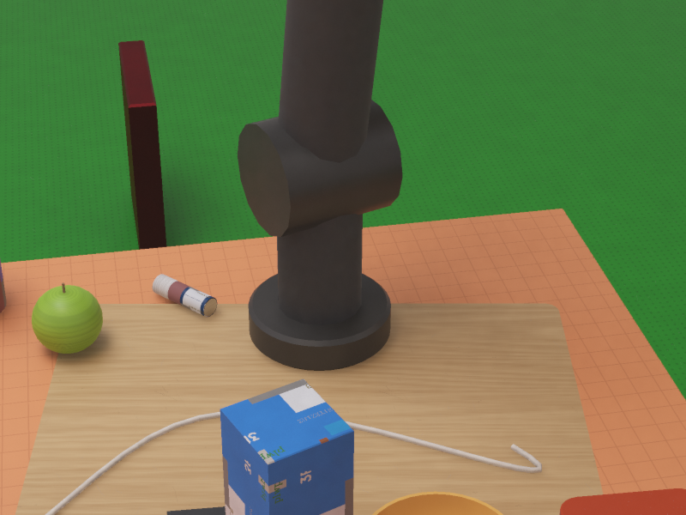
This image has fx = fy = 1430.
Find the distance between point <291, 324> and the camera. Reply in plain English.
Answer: The depth of point <291, 324> is 1.36 metres.
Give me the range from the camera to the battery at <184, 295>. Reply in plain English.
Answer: The distance from the camera to the battery at <184, 295> comes out to 1.43 metres.
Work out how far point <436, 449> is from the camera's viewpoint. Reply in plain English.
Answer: In camera coordinates, point <436, 449> has a depth of 1.25 metres.
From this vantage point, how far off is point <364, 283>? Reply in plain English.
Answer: The scene depth at point <364, 283> is 1.42 metres.
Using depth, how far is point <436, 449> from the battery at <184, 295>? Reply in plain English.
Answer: The 3D distance between point <436, 449> and the battery at <184, 295> comes to 0.32 metres.
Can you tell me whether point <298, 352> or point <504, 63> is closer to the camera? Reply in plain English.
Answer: Measured from the camera, the closer of point <298, 352> and point <504, 63> is point <298, 352>.
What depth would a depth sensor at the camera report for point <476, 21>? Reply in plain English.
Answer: The camera sees point <476, 21> at a depth of 3.78 metres.
